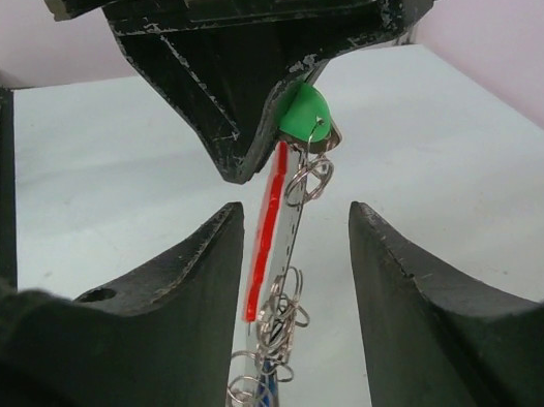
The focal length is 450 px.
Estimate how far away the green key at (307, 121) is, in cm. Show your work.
Physical size ≈ 1.7 cm
Edge pixels: (297, 138), (323, 97)
Size in the image = √((323 − 297)² + (138 − 97)²) = 49 px
Depth = focal length × physical size / size in the image = 450 × 1.7 / 49 = 15.6 cm
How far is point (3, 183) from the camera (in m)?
0.464
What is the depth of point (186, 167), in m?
0.510
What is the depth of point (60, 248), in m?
0.405
